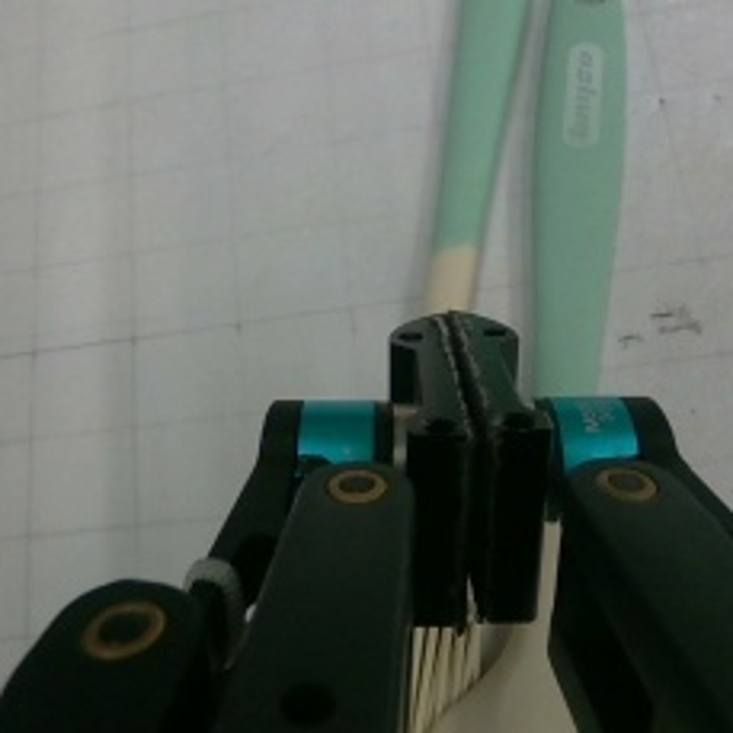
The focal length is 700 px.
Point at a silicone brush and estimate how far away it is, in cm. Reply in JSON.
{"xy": [472, 110], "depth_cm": 14.8}
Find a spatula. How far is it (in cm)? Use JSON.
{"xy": [574, 158], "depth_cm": 14.2}
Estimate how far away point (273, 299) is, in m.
0.149
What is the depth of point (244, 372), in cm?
14.5
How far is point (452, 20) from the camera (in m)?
0.160
